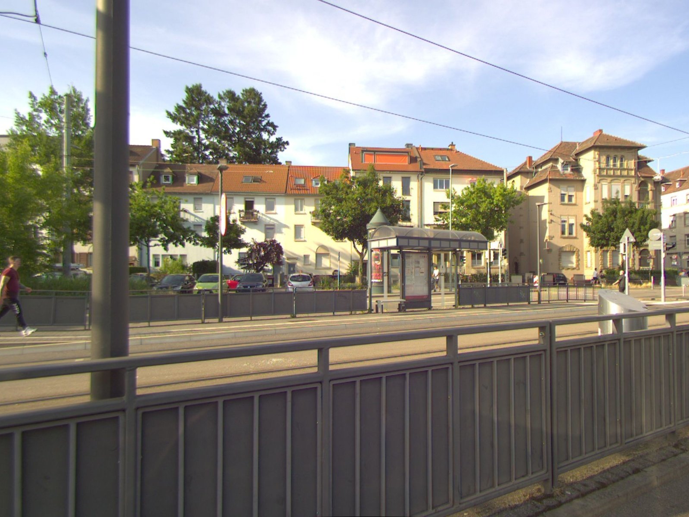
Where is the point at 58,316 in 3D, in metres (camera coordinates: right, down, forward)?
(-7.27, 1.43, 11.26)

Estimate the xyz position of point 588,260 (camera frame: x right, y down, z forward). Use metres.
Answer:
(28.97, 0.19, 48.75)

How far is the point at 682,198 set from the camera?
215 feet

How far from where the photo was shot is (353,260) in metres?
48.5

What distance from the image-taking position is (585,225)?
42.3 metres

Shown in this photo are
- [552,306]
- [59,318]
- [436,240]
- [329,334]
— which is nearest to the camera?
[329,334]

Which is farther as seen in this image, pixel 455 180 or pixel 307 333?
pixel 455 180

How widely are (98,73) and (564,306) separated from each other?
1776cm

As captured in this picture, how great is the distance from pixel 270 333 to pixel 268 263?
38.5 m

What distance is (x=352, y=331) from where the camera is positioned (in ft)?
35.8

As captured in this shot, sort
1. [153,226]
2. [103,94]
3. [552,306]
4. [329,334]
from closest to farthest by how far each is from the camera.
[103,94] < [329,334] < [552,306] < [153,226]

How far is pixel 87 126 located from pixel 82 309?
1187 cm

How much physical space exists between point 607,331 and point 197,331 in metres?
8.62

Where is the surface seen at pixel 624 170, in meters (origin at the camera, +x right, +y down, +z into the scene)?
(33.26, -9.99, 48.57)

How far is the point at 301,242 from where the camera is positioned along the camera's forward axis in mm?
48625

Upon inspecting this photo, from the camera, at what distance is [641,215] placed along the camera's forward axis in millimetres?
40985

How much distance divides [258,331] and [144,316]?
374 cm

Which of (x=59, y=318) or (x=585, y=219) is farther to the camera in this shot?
(x=585, y=219)

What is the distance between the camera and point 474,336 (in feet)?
31.6

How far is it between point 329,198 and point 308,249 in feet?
34.0

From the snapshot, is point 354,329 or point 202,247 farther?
point 202,247

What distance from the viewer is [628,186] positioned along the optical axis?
160ft

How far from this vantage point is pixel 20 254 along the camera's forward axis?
66.3ft
